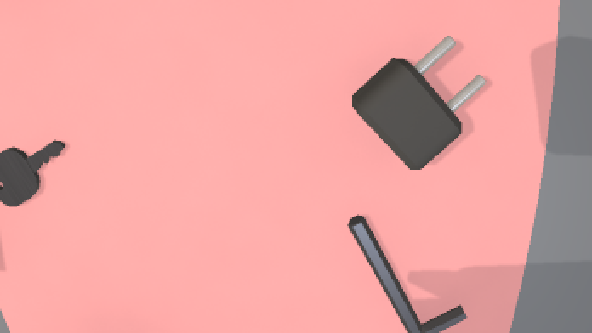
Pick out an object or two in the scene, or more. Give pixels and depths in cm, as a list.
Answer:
- hex key [397,289]: 20.7 cm
- charger [412,107]: 16.6 cm

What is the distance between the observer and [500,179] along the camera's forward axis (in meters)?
0.199

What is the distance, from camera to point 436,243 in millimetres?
208

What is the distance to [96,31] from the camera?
169mm

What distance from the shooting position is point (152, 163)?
18.9 cm

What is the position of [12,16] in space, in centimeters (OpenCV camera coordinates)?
(-10.8, -6.0, 16.4)

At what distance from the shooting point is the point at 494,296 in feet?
0.723

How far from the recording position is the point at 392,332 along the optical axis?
0.224 metres

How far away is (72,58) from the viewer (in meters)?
0.172

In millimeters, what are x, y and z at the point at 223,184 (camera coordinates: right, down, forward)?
(-28, 7, 193)

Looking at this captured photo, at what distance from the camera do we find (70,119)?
0.180 metres
